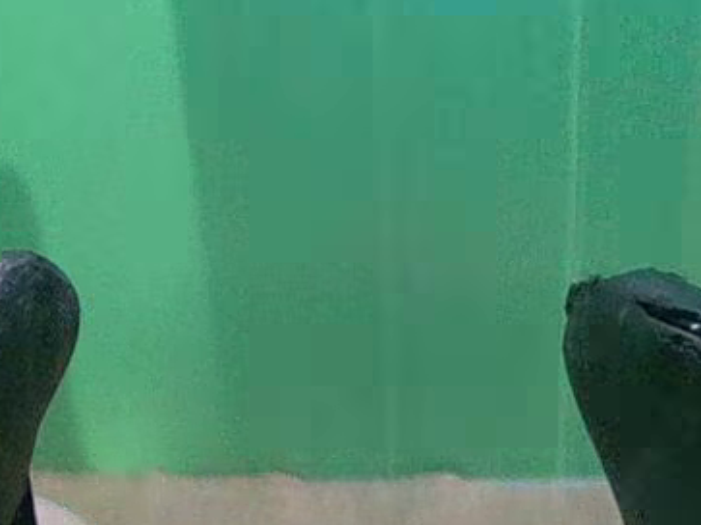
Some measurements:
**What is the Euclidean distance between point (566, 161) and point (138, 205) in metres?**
0.201 m

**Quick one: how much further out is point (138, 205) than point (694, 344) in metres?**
0.295 m

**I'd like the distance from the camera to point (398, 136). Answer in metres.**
0.359 m

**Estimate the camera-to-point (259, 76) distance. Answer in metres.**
0.352 m

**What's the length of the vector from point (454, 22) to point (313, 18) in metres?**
0.061 m

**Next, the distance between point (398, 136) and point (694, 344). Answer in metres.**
0.287 m

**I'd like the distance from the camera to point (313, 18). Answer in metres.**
0.342 m

